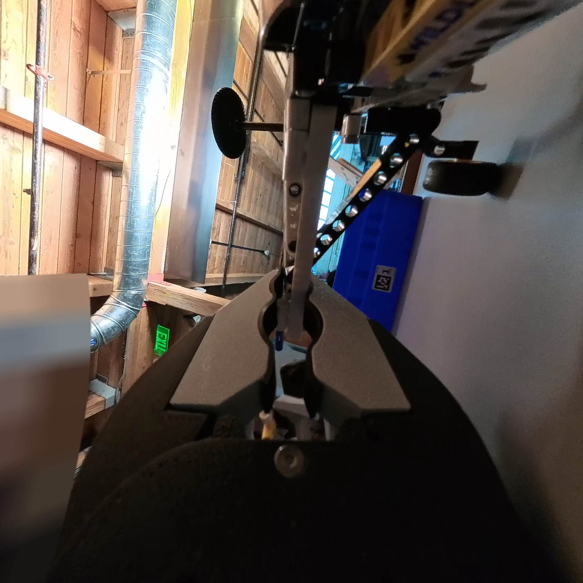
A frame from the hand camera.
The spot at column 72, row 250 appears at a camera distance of 2.33 m.
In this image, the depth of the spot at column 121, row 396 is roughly 2.70 m.
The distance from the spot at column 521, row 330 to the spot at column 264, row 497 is 0.08 m.
